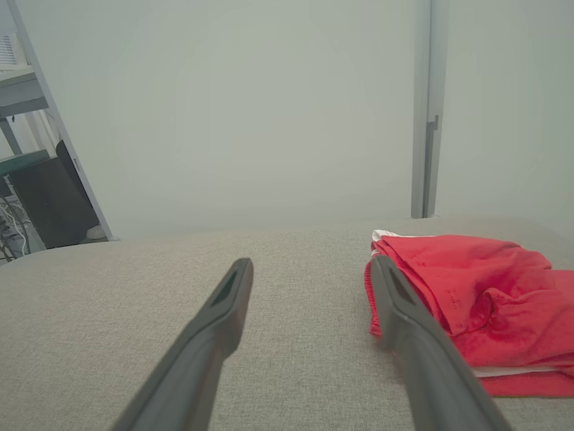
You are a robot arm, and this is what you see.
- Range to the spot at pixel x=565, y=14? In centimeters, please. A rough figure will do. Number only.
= 59
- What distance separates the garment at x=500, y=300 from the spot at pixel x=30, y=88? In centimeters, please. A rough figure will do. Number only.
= 123
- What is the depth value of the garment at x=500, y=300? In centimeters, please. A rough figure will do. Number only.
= 21
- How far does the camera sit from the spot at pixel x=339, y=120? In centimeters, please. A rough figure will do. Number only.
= 76
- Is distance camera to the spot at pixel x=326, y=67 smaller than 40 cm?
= no
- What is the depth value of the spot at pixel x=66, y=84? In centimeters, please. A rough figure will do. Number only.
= 86
